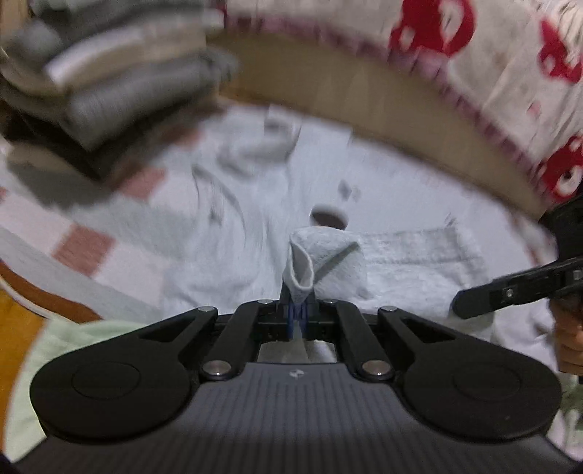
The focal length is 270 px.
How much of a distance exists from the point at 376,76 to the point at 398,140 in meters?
0.17

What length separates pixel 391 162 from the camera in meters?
0.54

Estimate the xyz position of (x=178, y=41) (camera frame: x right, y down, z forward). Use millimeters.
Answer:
(-162, -266, 295)

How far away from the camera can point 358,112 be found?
23.69 inches

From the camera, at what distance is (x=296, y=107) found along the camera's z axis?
2.046 feet

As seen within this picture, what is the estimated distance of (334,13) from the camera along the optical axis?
1.448ft

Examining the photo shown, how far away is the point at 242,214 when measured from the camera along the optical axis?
32.0 centimetres

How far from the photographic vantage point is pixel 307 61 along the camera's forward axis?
1.780ft

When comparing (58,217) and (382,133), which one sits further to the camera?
(382,133)

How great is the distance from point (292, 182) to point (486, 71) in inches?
21.73

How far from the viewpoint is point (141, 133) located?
0.984 feet

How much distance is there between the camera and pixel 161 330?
0.08 m

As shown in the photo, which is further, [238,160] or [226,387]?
[238,160]

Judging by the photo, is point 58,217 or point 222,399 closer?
point 222,399

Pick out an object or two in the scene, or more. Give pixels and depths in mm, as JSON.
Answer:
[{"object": "grey shirt", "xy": [255, 255], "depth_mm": 279}, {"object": "rug", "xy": [84, 244], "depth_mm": 229}]

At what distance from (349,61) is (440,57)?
20.8cm

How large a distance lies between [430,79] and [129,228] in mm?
650

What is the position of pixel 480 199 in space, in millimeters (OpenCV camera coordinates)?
(477, -73, 569)
